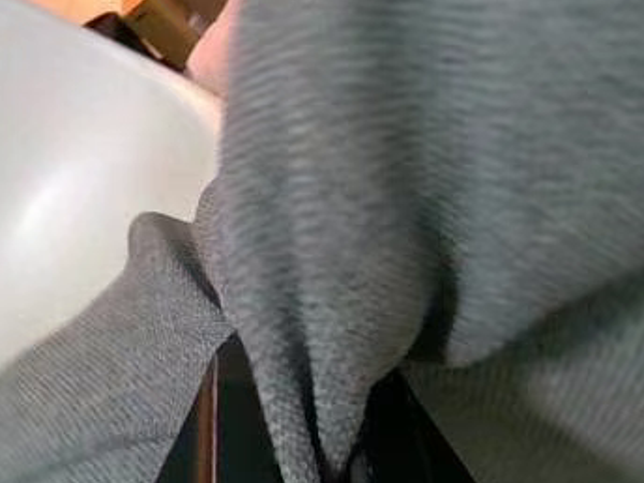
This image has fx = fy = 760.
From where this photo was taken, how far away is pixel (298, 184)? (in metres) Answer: About 0.069 m.
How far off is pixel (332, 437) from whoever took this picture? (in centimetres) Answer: About 7.6 cm.
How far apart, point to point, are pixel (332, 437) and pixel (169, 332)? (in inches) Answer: About 1.7 in.
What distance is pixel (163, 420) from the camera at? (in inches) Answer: About 4.2 in.
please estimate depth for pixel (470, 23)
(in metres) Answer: About 0.064 m.
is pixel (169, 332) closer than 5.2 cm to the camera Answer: No.
